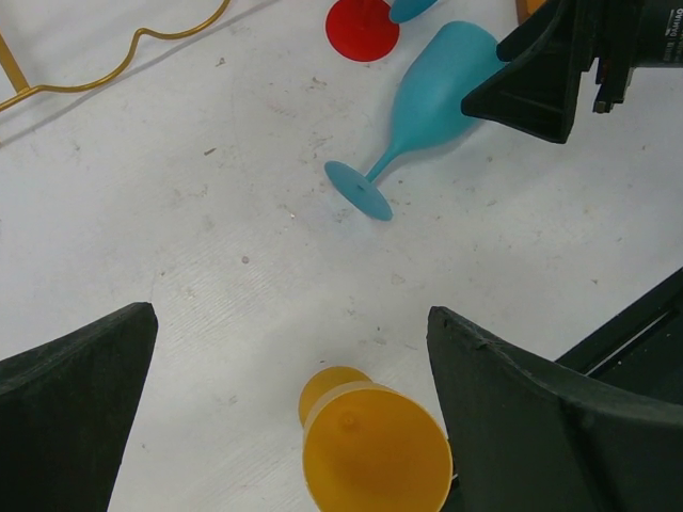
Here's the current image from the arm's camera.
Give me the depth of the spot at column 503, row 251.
Maybe 45.8 centimeters.

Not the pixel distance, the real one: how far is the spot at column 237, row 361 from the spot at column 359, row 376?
Best guess: 11.1 centimeters.

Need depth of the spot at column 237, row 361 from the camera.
About 41.0 centimeters from the camera.

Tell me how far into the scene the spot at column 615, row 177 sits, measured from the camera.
Its depth is about 48.5 centimeters.

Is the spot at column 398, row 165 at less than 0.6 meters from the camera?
yes

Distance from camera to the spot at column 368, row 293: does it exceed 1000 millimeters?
no

